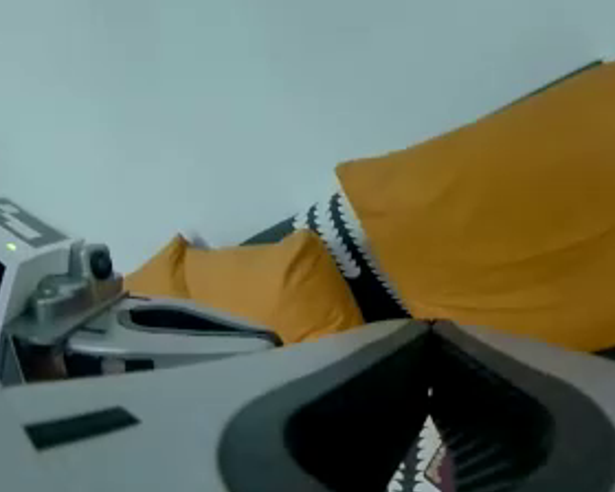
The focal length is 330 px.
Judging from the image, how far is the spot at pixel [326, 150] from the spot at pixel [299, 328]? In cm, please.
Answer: Looks like 33.0 cm.
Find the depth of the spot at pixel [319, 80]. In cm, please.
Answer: Depth: 54.6 cm.
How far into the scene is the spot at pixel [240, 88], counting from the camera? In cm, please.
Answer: Approximately 62.1 cm.
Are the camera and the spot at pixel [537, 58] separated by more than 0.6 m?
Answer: no
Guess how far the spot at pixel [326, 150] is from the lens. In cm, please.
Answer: Estimated at 64.7 cm.
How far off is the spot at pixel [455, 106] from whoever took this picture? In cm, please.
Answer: Estimated at 47.9 cm.
